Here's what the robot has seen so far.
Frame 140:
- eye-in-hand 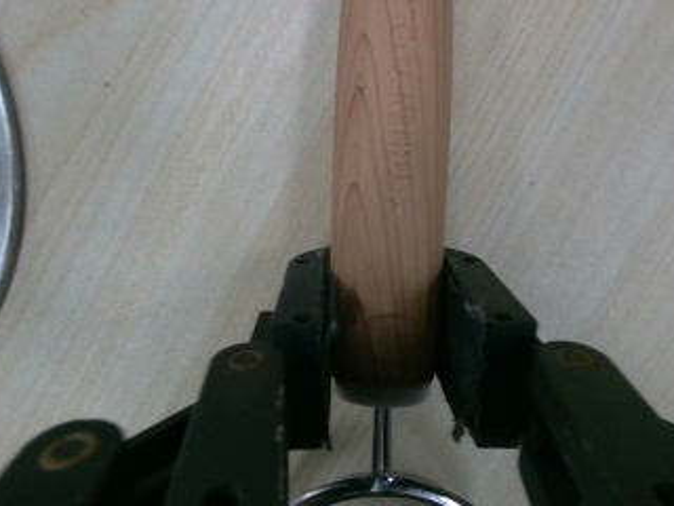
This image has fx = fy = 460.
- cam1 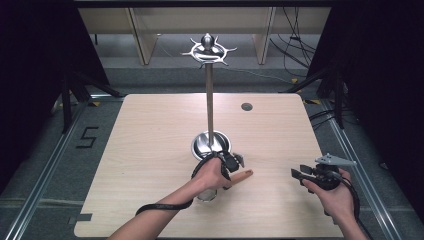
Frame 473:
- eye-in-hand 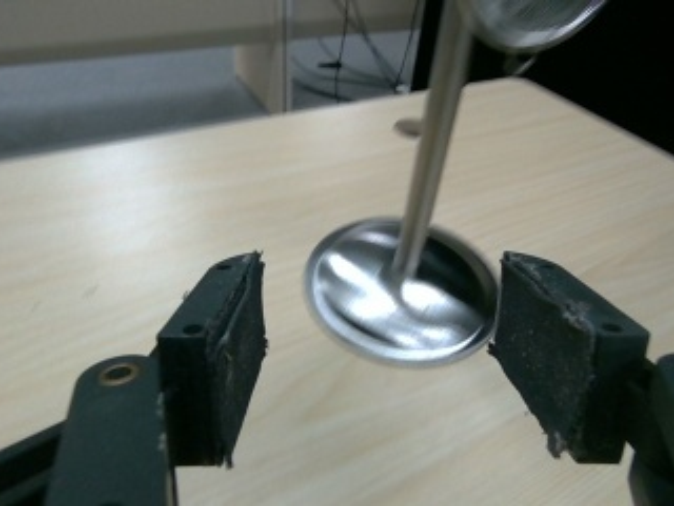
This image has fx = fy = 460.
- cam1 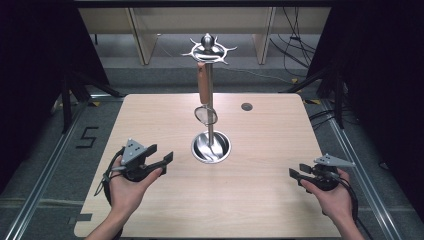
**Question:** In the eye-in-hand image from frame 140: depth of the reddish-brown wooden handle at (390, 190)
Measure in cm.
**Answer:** approx. 7.9 centimetres

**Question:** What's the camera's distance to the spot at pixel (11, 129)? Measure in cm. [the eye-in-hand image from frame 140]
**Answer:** approx. 10.6 centimetres

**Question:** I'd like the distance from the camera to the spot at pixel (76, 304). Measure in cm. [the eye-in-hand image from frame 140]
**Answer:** approx. 11.2 centimetres

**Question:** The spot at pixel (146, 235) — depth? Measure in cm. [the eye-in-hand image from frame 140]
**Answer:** approx. 11.0 centimetres

